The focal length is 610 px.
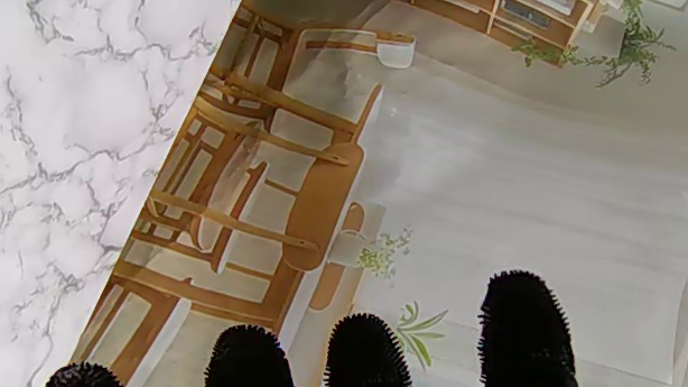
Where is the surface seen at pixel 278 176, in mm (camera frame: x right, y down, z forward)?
(-78, -18, 772)

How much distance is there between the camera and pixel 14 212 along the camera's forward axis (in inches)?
12.62

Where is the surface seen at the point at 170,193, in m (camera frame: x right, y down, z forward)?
(-0.197, 0.003, 0.734)

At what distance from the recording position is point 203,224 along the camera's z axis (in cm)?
72.4

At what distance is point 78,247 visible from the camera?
1.324 ft

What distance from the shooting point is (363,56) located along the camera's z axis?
832 millimetres

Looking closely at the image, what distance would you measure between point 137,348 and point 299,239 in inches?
8.37

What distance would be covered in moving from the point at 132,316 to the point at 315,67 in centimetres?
38.6

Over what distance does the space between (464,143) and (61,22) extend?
563mm

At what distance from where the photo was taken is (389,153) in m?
0.786

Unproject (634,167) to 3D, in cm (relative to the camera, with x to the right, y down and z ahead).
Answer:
(37.0, -3.3, 75.4)

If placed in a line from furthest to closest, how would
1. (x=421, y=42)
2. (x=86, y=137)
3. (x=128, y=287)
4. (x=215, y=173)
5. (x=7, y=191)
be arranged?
(x=421, y=42) → (x=215, y=173) → (x=128, y=287) → (x=86, y=137) → (x=7, y=191)

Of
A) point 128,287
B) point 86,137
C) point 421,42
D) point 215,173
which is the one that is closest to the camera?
point 86,137

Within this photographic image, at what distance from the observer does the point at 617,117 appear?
799 millimetres

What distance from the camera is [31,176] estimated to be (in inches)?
12.82

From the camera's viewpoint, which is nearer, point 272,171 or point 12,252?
point 12,252

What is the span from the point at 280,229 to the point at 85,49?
0.425m

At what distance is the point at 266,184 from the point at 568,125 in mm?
400

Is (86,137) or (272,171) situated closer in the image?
(86,137)

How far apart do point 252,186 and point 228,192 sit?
0.101 ft

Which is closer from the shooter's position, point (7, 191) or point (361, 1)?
point (7, 191)

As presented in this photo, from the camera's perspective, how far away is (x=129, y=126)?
16.30 inches

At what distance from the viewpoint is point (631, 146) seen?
77.2 cm
